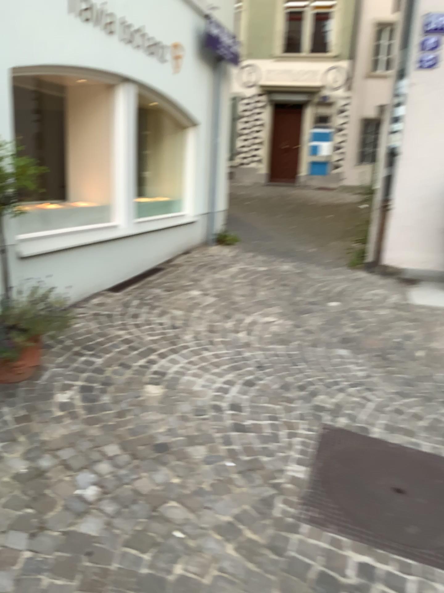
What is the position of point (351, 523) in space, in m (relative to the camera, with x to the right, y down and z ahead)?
(0.53, 0.95, 2.02)

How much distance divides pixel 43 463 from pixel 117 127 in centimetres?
331

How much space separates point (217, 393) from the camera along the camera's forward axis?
2900mm

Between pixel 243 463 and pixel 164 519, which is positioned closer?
pixel 164 519

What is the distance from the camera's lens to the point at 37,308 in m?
2.76

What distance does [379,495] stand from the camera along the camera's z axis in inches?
86.8

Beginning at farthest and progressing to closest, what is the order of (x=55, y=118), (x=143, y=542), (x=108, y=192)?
1. (x=108, y=192)
2. (x=55, y=118)
3. (x=143, y=542)

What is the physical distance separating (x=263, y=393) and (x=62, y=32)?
2.85m

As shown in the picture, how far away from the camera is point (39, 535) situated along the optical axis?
1.78 m

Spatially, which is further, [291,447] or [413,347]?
[413,347]

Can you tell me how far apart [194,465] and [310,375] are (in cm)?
126

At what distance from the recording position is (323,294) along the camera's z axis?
16.0 ft

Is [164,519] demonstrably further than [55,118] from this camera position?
No

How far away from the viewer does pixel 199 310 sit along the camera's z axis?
418 cm

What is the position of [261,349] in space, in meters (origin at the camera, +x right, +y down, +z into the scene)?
(0.28, 0.40, 3.57)

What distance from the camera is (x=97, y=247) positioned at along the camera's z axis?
4285mm

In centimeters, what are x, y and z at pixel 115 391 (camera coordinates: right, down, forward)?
(-62, 55, 280)

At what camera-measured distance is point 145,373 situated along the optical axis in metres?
3.05

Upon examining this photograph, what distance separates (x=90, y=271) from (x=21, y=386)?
165cm

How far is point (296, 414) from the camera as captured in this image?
9.12ft

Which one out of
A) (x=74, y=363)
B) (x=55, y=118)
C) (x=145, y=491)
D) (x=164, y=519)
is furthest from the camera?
(x=55, y=118)

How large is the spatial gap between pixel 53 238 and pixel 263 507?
2599 millimetres

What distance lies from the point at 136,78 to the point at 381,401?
345 centimetres
